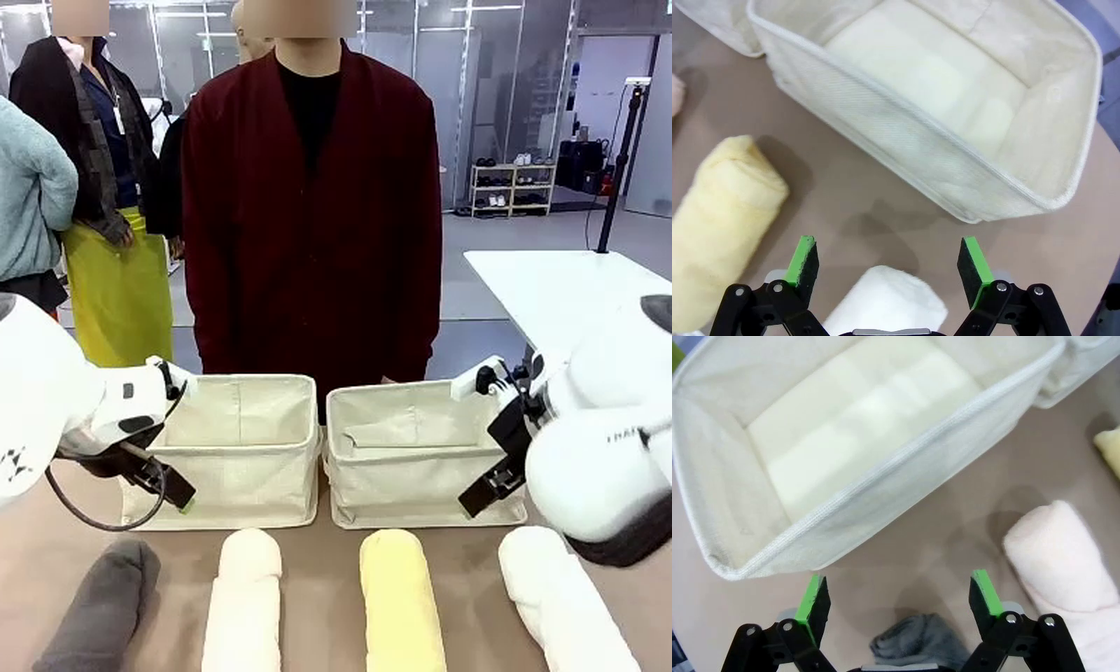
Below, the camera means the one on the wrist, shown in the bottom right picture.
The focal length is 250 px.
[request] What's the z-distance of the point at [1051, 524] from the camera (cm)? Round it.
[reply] approx. 18 centimeters
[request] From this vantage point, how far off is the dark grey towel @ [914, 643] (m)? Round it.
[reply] approx. 0.18 meters
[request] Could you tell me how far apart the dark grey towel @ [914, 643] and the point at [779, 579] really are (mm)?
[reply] approx. 166 millimeters
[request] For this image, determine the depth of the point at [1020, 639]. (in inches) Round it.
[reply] approx. 3 inches
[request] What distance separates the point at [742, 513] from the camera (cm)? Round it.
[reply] approx. 19 centimeters
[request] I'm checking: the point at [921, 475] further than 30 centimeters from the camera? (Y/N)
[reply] N
